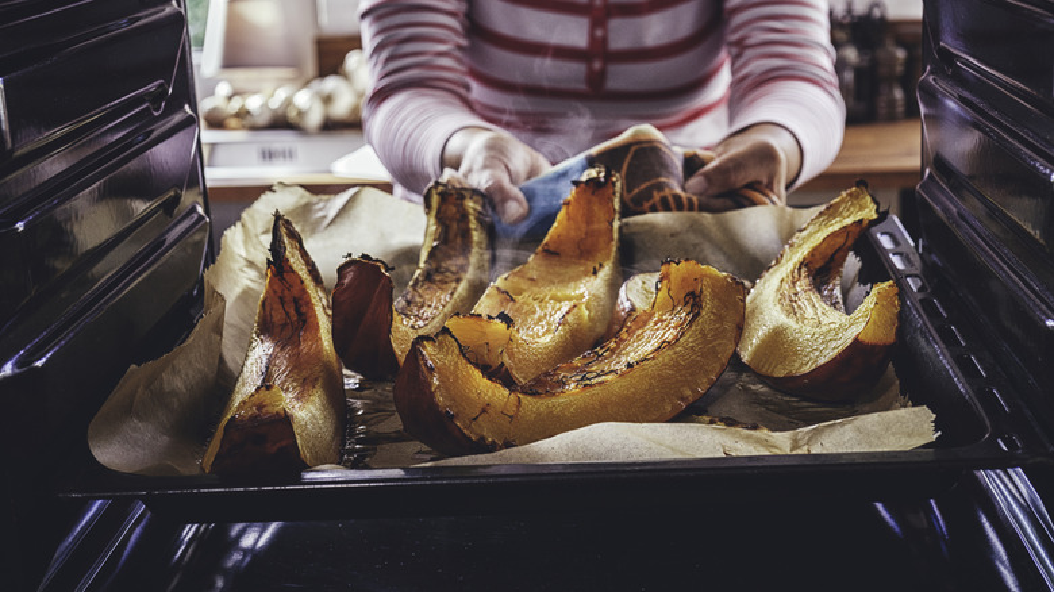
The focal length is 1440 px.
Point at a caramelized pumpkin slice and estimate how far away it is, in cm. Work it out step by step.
Pixel: (585, 381)
Endpoints: (404, 425), (742, 325)
Apparent size = sqrt((742 - 404)**2 + (425 - 325)**2) = 352 px
Actual size ~ 15.7 cm
Distance from the camera = focal length * actual size / apparent size = 1440 * 15.7 / 352 = 64.2 cm
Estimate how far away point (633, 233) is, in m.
0.834
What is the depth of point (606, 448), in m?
0.601
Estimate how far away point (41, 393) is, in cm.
58.4
